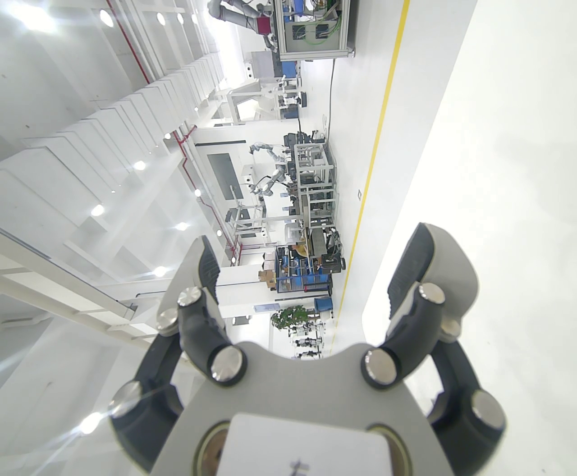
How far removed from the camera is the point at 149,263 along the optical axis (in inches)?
211.91

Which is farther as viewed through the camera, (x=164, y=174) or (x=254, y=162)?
(x=254, y=162)

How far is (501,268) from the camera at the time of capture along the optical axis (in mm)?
223

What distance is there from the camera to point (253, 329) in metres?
7.408

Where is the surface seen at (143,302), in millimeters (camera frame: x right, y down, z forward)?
(-4258, 2093, 5249)

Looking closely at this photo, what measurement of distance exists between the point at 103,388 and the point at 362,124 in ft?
24.542

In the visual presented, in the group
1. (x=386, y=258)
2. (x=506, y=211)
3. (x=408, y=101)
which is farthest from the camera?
(x=408, y=101)

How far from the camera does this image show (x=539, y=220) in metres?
0.182

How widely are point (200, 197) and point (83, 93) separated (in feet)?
12.130

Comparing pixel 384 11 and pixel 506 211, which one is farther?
pixel 384 11

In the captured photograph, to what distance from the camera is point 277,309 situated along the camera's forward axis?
6106 mm

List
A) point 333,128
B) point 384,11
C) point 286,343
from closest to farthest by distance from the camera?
point 384,11 < point 333,128 < point 286,343

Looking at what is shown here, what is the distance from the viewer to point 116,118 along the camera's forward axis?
371.8 cm

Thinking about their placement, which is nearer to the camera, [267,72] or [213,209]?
[267,72]

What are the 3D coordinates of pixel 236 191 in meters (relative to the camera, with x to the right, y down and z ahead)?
(-2.503, -1.135, 7.276)

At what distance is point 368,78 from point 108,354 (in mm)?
7574

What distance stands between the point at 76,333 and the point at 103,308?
2.144ft

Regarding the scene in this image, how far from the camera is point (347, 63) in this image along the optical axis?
280.9cm

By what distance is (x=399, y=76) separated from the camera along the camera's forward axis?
1.606 metres

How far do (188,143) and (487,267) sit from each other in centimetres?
769.4

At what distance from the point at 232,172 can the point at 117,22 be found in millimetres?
4048

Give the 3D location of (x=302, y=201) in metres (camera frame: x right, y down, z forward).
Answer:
(-0.072, -0.472, 4.563)

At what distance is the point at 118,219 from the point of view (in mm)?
4392
